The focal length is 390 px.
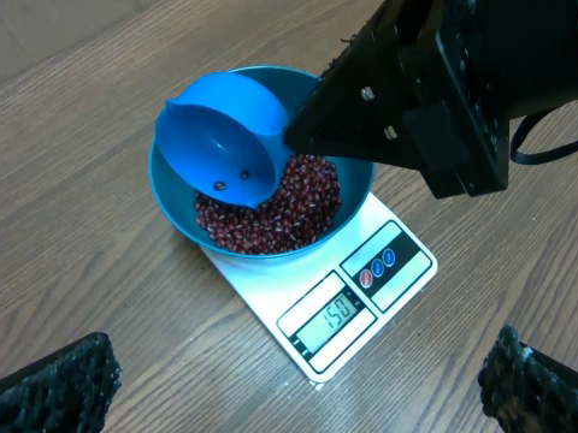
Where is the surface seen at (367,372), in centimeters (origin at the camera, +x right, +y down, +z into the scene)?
(6.6, 12.9, 32.0)

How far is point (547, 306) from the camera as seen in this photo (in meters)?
0.340

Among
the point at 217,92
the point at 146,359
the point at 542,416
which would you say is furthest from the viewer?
the point at 146,359

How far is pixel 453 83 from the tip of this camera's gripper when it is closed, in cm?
9.1

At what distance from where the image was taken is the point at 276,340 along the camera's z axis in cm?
33.2

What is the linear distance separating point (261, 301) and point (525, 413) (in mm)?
258

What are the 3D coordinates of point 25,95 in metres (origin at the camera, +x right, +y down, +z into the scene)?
(-0.296, -0.136, 0.452)

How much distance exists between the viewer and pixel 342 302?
0.327 metres

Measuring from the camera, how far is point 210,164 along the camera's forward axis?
273mm

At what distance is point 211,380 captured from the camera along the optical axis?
0.320 m

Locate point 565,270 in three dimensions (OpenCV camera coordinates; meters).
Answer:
(0.261, 0.051, 0.354)

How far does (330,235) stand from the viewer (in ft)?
0.899

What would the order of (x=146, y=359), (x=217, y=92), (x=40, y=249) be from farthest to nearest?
(x=40, y=249) > (x=146, y=359) > (x=217, y=92)

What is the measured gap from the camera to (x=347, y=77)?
16.1 centimetres

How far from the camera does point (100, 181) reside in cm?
40.3

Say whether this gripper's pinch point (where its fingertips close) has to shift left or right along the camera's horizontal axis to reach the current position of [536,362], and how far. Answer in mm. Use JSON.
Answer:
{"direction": "right", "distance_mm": 47}

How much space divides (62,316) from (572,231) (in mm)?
482

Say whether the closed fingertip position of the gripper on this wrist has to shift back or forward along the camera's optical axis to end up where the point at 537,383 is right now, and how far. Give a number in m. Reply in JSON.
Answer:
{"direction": "back", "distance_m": 0.020}

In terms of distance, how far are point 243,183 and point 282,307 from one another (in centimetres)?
11.3

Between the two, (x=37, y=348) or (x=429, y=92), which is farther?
(x=37, y=348)

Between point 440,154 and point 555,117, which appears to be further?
point 555,117

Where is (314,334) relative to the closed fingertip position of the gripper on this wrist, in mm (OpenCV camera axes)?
(18, 62, 222)

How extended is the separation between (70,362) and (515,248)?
38.6cm

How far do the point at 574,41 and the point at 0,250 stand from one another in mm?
447

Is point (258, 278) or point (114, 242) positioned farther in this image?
point (114, 242)

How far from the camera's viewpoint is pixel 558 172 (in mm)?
399

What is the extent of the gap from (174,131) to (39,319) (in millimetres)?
221
